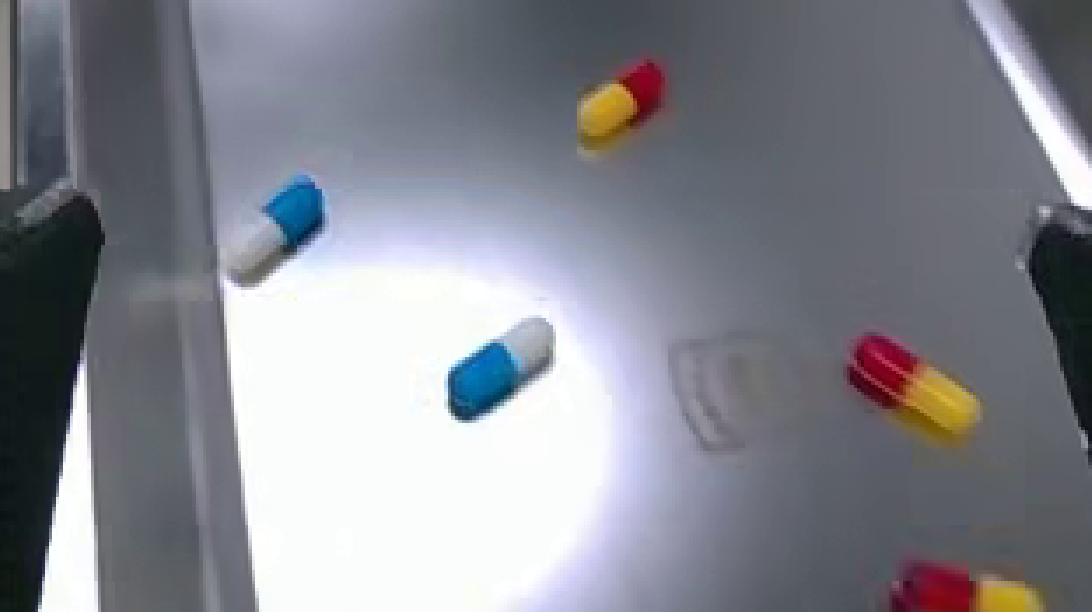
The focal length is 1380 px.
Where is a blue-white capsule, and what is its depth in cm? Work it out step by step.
Location: (292, 218)
Opposite edges: (231, 277), (318, 190)
Size in the image = √((318 − 231)² + (277 − 190)²) = 123 px
Physical size ≈ 2.1 cm
Distance = focal length × physical size ÷ size in the image = 1380 × 2.1 ÷ 123 = 23.6 cm
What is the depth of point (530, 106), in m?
0.26
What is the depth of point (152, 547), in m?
0.20
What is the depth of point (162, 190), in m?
0.25
